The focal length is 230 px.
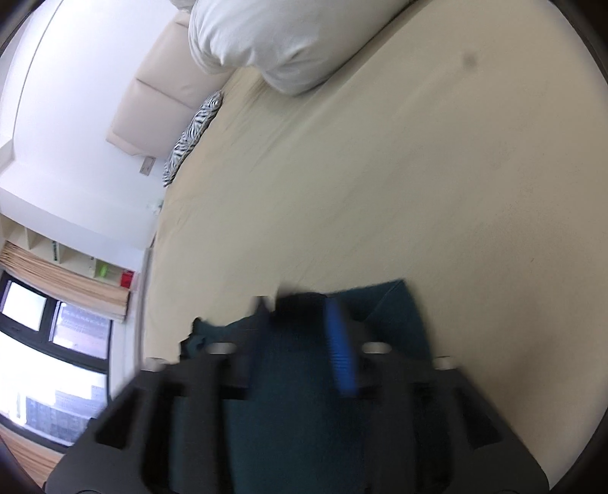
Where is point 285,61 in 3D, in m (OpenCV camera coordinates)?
(-0.015, -0.201, 0.191)

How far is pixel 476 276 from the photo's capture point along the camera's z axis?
0.095m

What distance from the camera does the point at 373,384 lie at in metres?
0.064

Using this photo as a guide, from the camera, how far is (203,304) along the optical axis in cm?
30.9

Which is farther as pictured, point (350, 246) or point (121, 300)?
point (121, 300)

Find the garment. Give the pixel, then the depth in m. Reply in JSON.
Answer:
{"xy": [296, 380], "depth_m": 0.143}

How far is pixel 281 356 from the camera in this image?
15.8cm

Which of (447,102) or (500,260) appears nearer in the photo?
(500,260)

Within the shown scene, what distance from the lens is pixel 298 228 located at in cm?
20.5

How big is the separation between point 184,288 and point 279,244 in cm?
26.2

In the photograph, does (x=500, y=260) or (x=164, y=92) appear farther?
(x=164, y=92)

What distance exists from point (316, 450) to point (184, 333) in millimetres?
297

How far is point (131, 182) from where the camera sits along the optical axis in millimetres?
1471

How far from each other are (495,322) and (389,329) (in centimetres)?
5.9

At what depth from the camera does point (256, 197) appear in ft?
0.931

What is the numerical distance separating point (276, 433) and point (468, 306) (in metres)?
0.146

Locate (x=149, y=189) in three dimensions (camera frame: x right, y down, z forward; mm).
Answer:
(-1186, -502, 1574)

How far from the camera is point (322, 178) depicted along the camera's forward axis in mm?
201
